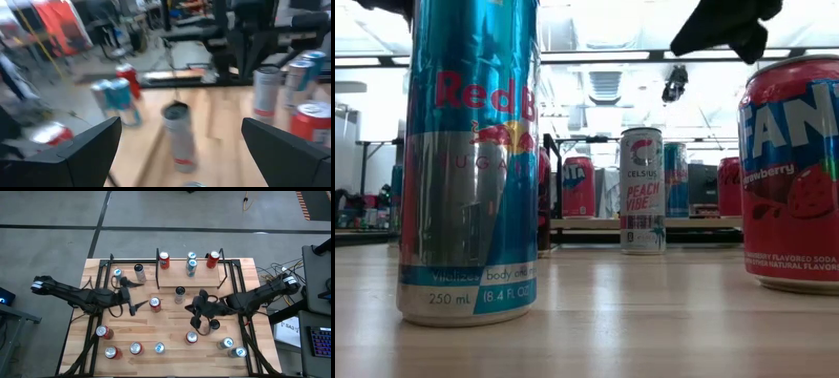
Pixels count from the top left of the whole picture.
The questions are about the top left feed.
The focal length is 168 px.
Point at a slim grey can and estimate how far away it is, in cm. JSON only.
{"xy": [177, 136], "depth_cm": 32.5}
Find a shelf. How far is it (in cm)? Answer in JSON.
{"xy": [171, 77], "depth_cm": 81.5}
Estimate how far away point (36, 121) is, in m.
2.503
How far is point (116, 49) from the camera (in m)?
4.830
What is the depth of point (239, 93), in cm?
61.2
